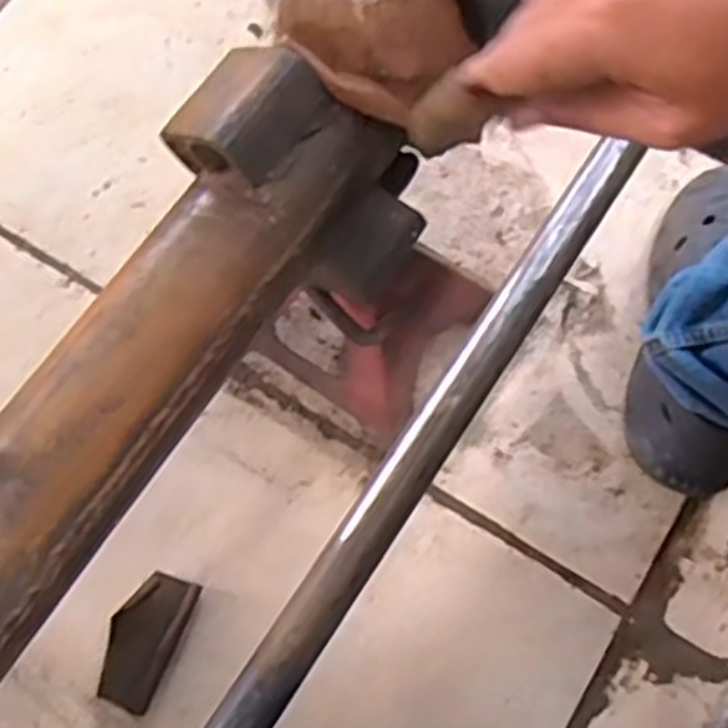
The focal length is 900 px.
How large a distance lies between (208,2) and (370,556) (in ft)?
2.353

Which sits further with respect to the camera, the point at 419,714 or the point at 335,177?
the point at 419,714

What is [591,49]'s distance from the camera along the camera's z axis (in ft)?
0.909

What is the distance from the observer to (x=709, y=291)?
2.080 ft

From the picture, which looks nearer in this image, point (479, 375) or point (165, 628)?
point (479, 375)

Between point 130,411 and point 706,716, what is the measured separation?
1.614 feet

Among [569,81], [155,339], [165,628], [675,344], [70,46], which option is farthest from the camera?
[70,46]

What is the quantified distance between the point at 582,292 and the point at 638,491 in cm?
17.8

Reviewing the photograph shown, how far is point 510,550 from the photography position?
710 millimetres

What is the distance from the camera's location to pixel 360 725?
0.673 metres

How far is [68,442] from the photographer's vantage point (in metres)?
0.411

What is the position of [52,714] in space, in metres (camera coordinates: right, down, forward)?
(-0.235, 0.264, 0.689)

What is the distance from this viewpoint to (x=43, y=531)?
1.324 feet

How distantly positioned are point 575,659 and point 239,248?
0.430m

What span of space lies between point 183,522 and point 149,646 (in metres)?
0.096

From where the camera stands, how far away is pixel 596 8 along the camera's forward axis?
10.76 inches

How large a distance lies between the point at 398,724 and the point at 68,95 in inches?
25.20

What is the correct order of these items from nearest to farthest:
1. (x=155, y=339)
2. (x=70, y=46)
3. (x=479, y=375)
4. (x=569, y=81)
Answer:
(x=569, y=81)
(x=479, y=375)
(x=155, y=339)
(x=70, y=46)

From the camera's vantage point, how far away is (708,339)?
2.091 ft

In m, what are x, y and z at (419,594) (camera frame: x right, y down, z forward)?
(0.043, 0.180, 0.705)

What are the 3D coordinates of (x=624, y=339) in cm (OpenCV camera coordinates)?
(22.3, -2.1, 76.6)

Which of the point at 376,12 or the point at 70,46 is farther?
the point at 70,46

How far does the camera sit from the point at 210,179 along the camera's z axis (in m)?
0.454
